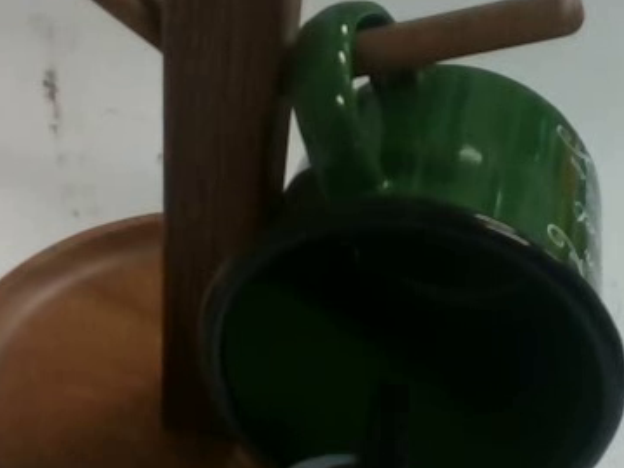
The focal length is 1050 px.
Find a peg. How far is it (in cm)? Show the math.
Position in the image: (464, 32)
Endpoints: (356, 56), (584, 8)
Size in the image = sqrt((584 - 356)**2 + (56 - 8)**2) = 233 px
Physical size ~ 4.7 cm
Distance = focal length * physical size / size in the image = 1050 * 4.7 / 233 = 21.2 cm
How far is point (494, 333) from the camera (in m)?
0.261
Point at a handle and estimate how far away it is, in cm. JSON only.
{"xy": [332, 89], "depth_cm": 20.5}
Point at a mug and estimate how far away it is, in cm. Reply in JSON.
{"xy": [414, 366], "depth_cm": 26.4}
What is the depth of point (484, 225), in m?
0.201
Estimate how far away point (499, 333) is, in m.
0.260
